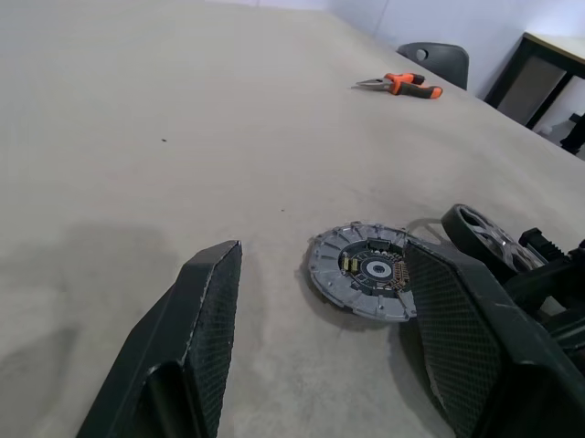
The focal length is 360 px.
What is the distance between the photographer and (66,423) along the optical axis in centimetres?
13.6

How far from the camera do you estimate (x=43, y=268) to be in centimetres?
17.9

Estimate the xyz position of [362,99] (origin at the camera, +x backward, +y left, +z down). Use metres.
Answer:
(-0.452, -0.092, -0.152)

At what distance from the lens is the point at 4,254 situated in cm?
18.0

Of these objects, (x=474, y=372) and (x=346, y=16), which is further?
(x=346, y=16)

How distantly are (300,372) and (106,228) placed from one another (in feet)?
0.446

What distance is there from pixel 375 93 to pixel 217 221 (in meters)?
0.344

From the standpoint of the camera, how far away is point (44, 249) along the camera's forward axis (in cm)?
18.7

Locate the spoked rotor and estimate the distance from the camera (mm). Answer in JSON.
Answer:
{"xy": [483, 236], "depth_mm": 238}

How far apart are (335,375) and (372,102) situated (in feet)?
1.207

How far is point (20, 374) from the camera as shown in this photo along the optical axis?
144 mm

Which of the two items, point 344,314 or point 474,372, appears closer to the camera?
point 474,372

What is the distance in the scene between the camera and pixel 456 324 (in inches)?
2.91

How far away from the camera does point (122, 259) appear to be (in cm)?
19.4

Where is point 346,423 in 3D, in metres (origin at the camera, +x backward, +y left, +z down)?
(-0.161, -0.026, 0.094)

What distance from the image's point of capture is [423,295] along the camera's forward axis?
0.306 ft

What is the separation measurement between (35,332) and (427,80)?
61.4 centimetres

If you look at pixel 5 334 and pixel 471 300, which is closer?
pixel 471 300
